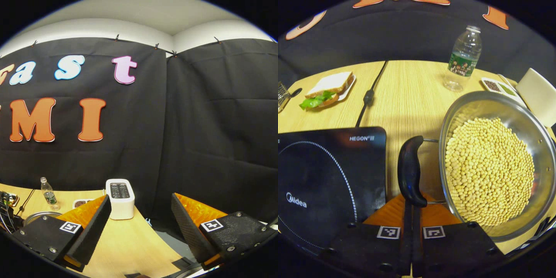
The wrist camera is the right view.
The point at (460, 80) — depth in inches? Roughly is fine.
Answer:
roughly 11 inches
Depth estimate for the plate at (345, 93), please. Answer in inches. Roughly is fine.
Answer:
roughly 10 inches
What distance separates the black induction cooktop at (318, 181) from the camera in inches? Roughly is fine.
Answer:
roughly 5 inches
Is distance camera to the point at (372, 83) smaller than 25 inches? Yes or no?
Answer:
yes
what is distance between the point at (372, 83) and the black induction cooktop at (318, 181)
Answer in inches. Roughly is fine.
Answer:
roughly 12 inches
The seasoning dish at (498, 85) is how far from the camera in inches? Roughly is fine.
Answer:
roughly 15 inches
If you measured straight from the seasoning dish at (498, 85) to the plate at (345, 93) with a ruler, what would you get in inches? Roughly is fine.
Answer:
roughly 21 inches
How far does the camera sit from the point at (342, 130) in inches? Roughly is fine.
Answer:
roughly 6 inches
